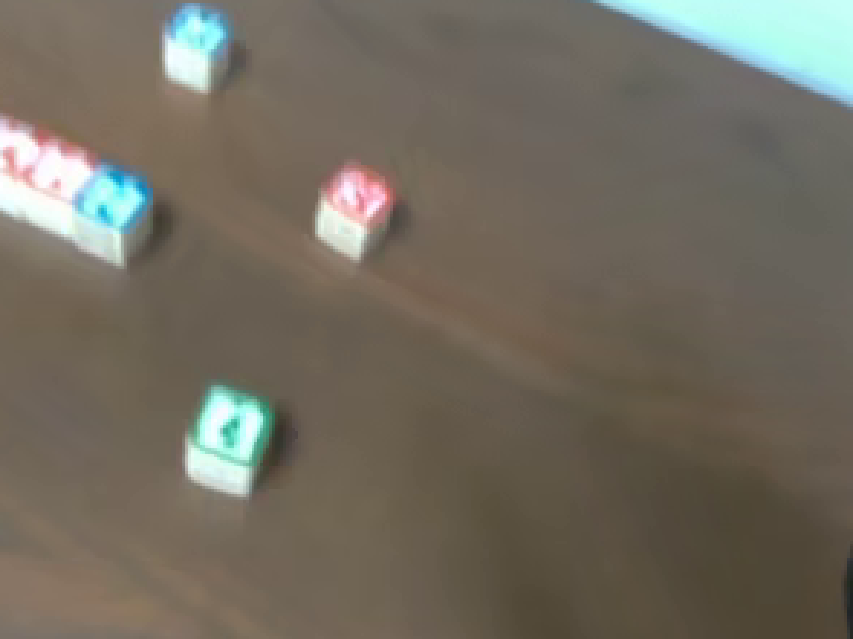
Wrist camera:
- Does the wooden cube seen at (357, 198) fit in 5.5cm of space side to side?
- yes
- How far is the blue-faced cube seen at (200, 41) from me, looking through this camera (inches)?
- 21.7in
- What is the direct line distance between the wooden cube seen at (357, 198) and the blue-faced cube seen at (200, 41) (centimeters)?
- 14.3cm
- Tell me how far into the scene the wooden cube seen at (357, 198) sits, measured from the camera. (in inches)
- 19.6in
